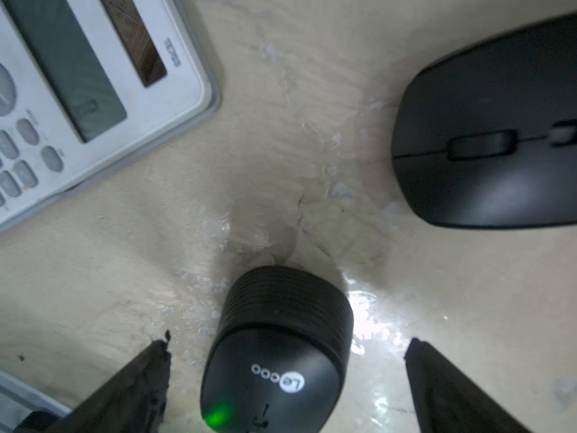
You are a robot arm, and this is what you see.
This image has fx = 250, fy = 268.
### What's the lateral misalignment of the black mouse at (276, 355) relative to the jaws?
From here, 7mm left.

